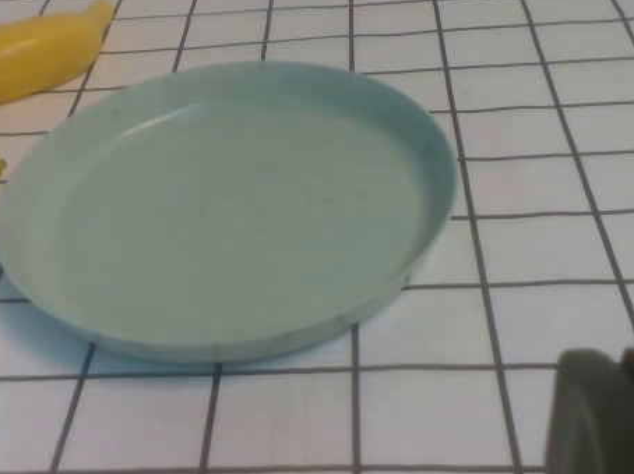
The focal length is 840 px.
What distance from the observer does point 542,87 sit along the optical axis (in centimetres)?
43.3

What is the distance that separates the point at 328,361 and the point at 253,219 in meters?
0.088

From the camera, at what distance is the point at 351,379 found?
0.293m

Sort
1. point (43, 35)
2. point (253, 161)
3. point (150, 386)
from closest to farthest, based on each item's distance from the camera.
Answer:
point (150, 386) < point (253, 161) < point (43, 35)

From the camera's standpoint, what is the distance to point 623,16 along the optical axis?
484 mm

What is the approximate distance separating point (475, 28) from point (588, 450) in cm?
43.6

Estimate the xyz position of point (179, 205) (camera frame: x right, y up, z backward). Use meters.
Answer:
(-0.061, 0.014, -0.376)

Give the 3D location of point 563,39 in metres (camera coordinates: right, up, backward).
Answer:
(0.133, 0.107, -0.468)

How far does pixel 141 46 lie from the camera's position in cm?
50.4

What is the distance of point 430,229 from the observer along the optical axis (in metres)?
0.343

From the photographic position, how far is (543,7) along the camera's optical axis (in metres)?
0.499

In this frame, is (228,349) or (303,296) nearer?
(228,349)

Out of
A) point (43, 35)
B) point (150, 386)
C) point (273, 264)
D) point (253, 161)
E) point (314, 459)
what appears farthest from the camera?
point (43, 35)

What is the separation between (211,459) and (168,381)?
0.128 feet

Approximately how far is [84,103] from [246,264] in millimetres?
171

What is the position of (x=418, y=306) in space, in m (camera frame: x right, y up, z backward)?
(0.038, -0.026, -0.319)

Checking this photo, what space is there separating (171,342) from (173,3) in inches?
12.65

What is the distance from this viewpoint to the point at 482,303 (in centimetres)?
31.8

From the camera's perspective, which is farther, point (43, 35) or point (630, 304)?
point (43, 35)

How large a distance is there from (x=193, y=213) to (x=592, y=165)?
177 millimetres

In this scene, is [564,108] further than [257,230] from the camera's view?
Yes

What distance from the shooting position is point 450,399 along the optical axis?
28.4 centimetres

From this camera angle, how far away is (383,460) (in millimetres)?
267
